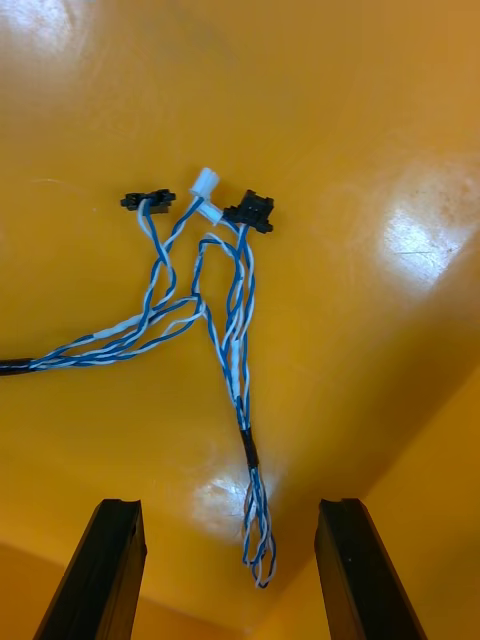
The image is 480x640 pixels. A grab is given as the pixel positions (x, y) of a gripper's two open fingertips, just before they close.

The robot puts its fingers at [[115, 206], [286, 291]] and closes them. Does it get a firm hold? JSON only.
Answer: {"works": false, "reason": "blocked"}

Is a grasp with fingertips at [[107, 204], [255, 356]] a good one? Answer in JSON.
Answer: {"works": false, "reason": "blocked"}

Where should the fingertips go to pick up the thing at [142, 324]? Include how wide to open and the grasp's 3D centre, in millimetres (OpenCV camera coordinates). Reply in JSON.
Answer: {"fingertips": [[133, 272], [188, 346]], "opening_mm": 30, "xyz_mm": [-23, -3, 130]}

